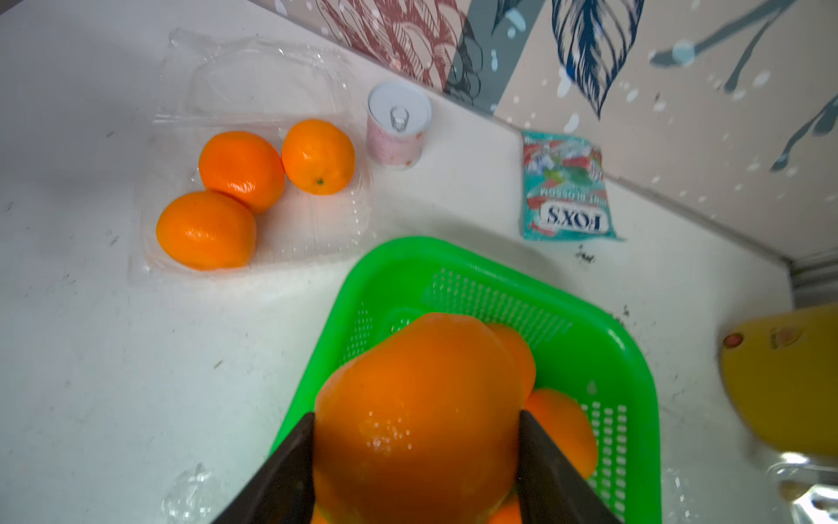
From the camera's view, to reach the orange at <240, 164>, which way must the can at <397, 102> travel horizontally?
left
Ignoring horizontal offset, is the container at <417, 275> down or up from the can at <397, 102> in the frame?
down
Which direction, right or left, would a robot push the orange at <240, 164> to get it to the container at <417, 275>?
right
Would you say the can at <397, 102> is wider than 0.14m? Return a boolean.
False
Assuming the container at <417, 275> stays put, should the orange at <240, 164> be carried down or up in the picture to reach it?
down
